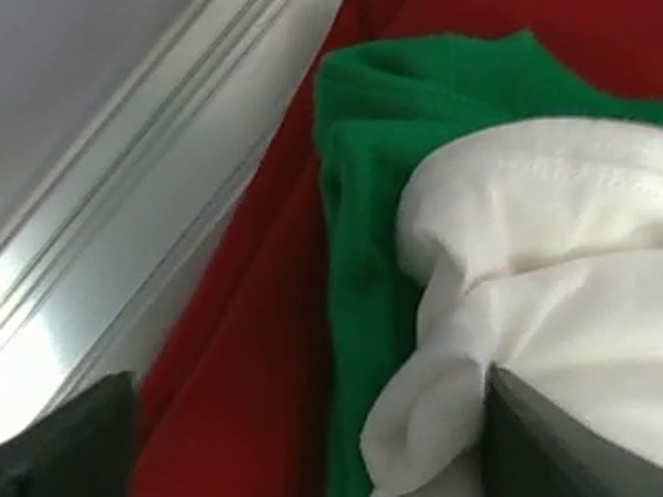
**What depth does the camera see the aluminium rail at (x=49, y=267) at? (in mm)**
196 millimeters.

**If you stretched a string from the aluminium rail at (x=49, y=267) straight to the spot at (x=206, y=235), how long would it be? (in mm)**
39 millimeters.

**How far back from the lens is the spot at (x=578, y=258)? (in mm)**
135 millimeters.

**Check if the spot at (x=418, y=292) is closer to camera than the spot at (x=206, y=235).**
Yep.

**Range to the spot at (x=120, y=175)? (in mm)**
199 millimeters.

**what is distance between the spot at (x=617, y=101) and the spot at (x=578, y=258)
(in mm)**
49 millimeters.

